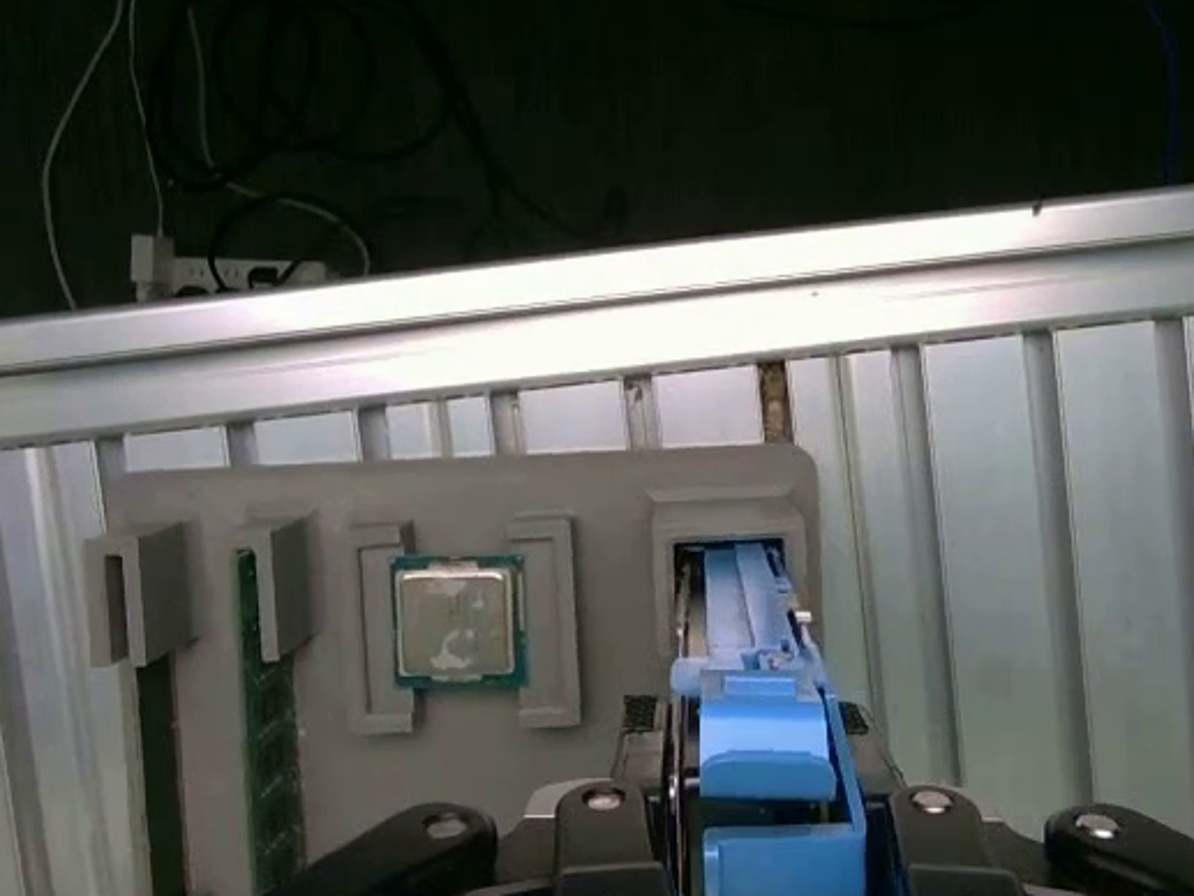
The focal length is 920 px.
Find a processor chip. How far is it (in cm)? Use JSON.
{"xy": [460, 624], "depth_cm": 25.2}
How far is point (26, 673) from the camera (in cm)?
27.2
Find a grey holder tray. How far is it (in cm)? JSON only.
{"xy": [423, 502], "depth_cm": 26.2}
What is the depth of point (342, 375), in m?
0.270
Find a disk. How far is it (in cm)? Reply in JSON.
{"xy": [747, 629], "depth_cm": 17.1}
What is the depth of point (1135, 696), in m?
0.276
